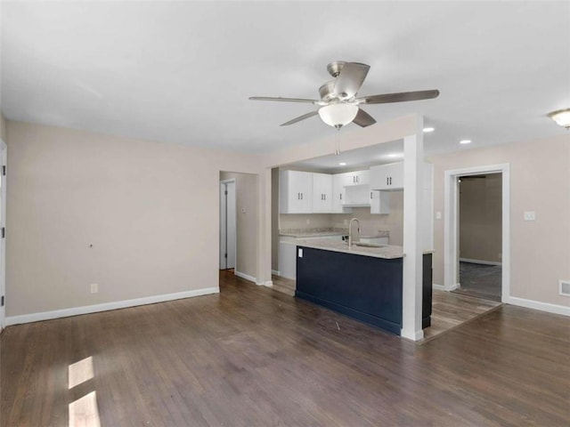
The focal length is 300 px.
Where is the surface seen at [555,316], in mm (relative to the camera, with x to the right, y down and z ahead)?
(3650, 1389, 4078)

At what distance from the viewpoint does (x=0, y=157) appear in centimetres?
354

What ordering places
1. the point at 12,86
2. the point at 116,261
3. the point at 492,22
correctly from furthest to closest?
the point at 116,261
the point at 12,86
the point at 492,22

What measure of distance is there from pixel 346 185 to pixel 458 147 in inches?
97.6

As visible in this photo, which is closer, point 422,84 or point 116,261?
point 422,84

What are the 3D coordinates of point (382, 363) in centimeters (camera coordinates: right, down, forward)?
(89, 138, 277)

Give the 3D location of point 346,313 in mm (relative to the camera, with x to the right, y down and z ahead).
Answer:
(821, 1349, 4066)

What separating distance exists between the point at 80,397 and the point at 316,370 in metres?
1.84

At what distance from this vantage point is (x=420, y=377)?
2.53 meters

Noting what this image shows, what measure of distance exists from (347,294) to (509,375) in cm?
186

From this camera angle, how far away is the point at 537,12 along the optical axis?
5.42 feet

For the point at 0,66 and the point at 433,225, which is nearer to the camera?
the point at 0,66

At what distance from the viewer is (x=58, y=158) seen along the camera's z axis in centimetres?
396

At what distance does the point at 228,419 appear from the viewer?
2.02m

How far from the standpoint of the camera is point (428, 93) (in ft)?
6.68

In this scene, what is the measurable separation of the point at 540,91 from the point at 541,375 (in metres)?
2.49

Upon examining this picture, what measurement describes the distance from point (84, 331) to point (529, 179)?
6312mm

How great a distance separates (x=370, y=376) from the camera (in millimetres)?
2545

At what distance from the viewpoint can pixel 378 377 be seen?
99.6 inches

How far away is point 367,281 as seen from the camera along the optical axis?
12.5 ft

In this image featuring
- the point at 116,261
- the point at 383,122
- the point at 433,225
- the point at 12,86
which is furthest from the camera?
the point at 433,225

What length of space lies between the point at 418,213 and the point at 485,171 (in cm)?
255

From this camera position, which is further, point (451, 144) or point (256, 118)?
point (451, 144)
